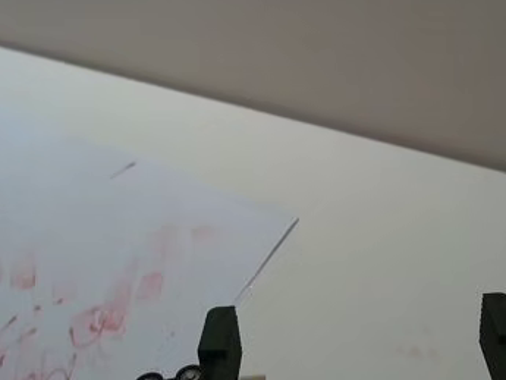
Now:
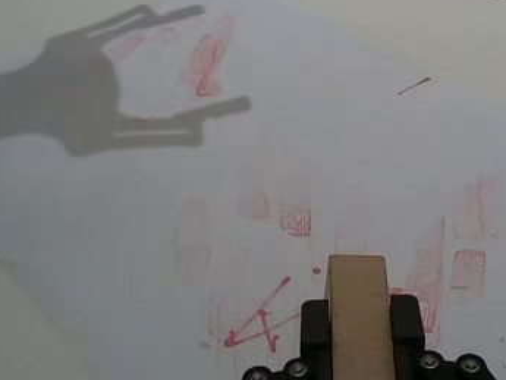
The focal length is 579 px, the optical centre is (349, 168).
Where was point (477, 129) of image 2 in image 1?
[164, 194]
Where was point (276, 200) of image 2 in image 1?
[7, 267]
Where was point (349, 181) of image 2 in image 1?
[65, 244]
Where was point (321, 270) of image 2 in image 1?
[42, 307]
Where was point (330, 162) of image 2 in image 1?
[51, 233]
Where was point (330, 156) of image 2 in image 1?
[52, 230]
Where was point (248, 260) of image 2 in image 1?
out of view
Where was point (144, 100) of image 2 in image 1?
out of view
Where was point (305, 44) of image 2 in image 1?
[36, 154]
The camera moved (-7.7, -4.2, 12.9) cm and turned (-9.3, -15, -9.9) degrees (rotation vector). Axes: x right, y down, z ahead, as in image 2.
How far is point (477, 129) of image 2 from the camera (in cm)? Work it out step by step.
Match in image 1: (164, 194)
Lens distortion: small
Without the rotation = (164, 194) rotated by (9.3, 15, 9.9) degrees = (327, 82)
Disparity in x = 327 - 477 = -150 px
Pixels from centre = 327 - 349 = -22 px
Depth = (focal length * move right - pixels from centre * move ahead) / disparity = (579 * (-7.7) - (-22) * 12.9) / (-150) = (-4458.3 - (-283.8)) / (-150) = -4174.5 / (-150) = 27.8 cm
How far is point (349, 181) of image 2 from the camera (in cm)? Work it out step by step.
Match in image 1: (65, 244)
Lens distortion: small
Without the rotation = (65, 244) rotated by (9.3, 15, 9.9) degrees = (235, 114)
Disparity in x = 235 - 349 = -114 px
Pixels from centre = 235 - 349 = -114 px
Depth = (focal length * move right - pixels from centre * move ahead) / disparity = (579 * (-7.7) - (-114) * 12.9) / (-114) = (-4458.3 - (-1470.6)) / (-114) = -2987.7 / (-114) = 26.2 cm
